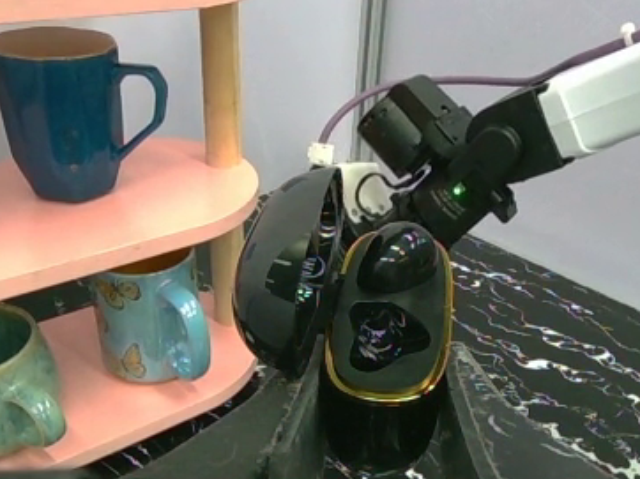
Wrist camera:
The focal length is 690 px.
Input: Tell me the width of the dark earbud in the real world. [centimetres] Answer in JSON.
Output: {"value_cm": 1.5}
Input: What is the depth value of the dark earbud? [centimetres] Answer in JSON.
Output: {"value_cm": 13.6}
